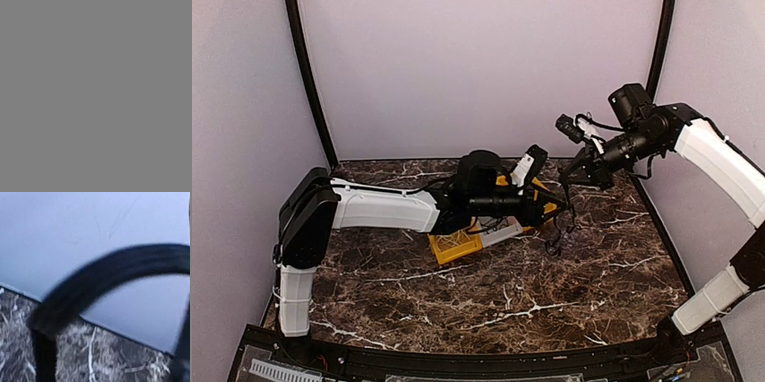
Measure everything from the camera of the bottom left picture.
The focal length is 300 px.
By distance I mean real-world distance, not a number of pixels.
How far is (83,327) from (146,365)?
0.120m

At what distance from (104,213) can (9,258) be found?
0.206m

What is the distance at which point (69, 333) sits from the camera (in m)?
0.471

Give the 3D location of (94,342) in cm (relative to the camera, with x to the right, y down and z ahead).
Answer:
(-0.1, 8.8, 47.3)

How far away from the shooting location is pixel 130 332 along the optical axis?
1.929ft

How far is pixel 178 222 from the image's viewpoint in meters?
0.487

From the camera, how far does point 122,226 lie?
20.01 inches

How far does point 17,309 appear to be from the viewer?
0.479m

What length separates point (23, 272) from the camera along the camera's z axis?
1.907ft

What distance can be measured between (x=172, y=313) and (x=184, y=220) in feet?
0.571

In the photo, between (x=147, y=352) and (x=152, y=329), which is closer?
(x=147, y=352)

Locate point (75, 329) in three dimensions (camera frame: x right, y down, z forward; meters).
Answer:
(-0.031, 0.069, 0.487)

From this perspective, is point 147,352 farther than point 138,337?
No

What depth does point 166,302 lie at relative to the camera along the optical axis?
548 millimetres

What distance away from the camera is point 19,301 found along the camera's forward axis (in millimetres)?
499

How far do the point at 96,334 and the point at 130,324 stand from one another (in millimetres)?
108

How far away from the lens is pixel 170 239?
0.501 meters

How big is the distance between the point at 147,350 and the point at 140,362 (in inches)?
1.66

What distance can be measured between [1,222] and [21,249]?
0.215 ft

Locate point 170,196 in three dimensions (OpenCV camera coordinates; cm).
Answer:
(12.4, -14.8, 47.2)
